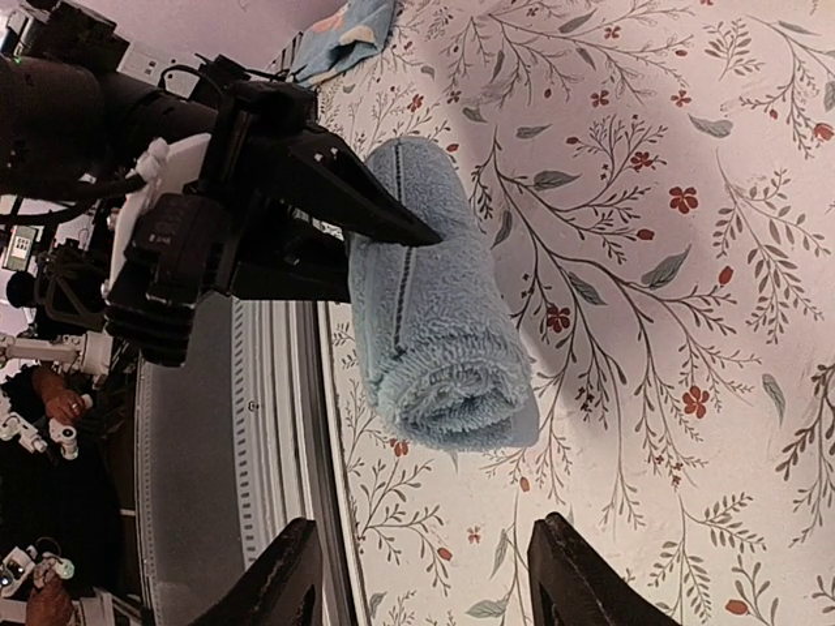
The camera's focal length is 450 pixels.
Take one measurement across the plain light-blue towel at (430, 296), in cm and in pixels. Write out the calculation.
True span ~ 5.2 cm
Endpoints: (352, 307), (495, 287)
Span in the image = sqrt((495 - 352)**2 + (307 - 287)**2) = 144 px
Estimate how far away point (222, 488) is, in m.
0.43
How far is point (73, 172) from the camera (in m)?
0.14
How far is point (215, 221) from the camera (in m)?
0.12
